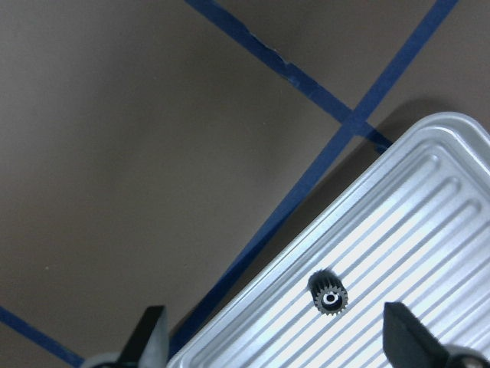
For the smaller black gear to line up with the gripper, a person would need to move it in this view to the left.
Looking at the image, the smaller black gear is positioned relative to the ribbed metal tray at (403, 237) in this vertical direction: down.
In order to be centred horizontally, the ribbed metal tray at (403, 237) would have to be shifted to the left.
